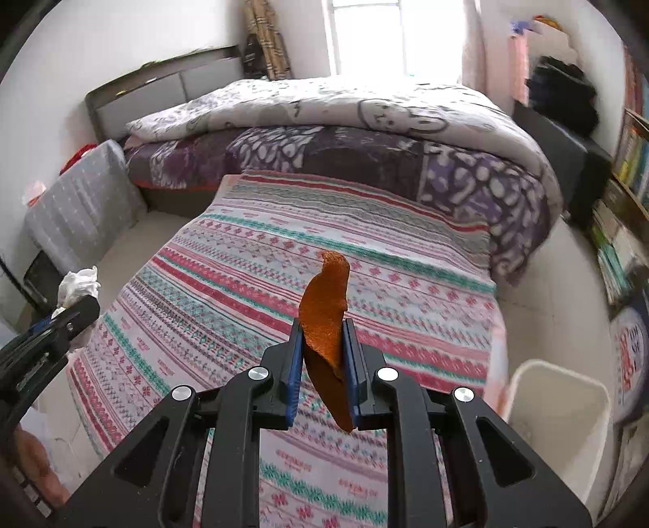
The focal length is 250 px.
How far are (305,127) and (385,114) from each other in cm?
21.5

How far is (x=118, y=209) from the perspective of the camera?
3.242 feet

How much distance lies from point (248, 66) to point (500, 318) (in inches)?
104.35

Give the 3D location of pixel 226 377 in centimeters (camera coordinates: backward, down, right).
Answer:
(-26.7, 13.6, -12.1)

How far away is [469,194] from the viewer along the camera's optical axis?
0.410 meters

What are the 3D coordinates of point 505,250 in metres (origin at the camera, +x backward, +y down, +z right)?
(-0.385, -0.029, 0.343)

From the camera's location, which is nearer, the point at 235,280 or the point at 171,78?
the point at 235,280

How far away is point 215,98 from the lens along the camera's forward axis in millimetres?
1288

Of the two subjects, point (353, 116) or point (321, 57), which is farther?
point (321, 57)

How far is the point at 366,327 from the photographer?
0.297 meters

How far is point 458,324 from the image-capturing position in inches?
11.06

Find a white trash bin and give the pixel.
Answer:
[556, 423]

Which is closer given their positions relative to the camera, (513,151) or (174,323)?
(174,323)

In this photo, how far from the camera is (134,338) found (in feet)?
1.012

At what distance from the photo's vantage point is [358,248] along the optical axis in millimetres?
375

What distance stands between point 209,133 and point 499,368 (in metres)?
1.026

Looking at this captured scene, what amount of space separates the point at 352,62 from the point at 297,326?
9.165ft

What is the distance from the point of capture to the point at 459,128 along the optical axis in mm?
417
